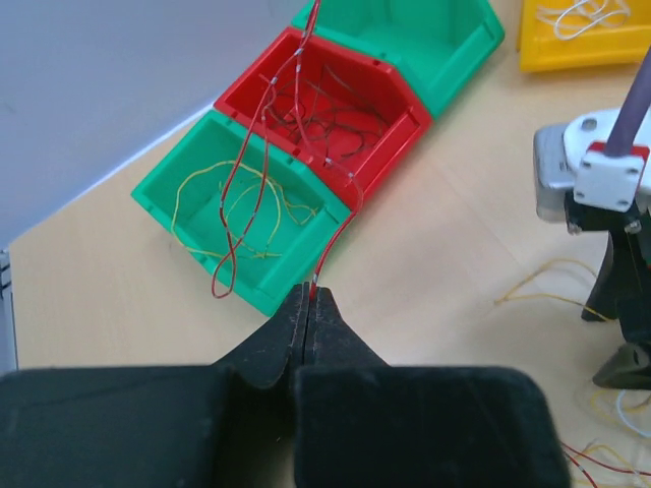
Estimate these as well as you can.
Which one is closer up, point 28,263 or point 541,47?
point 541,47
Which one is closer up, point 445,343 or point 374,106?
point 445,343
Which one is closer up, point 451,144 or point 66,405?
point 66,405
What's the straight distance from point 374,106 over to point 66,405? (Unit: centimetres) Round it.
approx. 41 cm
Give me the range from the camera to point 151,90. (Unit: centimetres) Round it.
approx. 47 cm
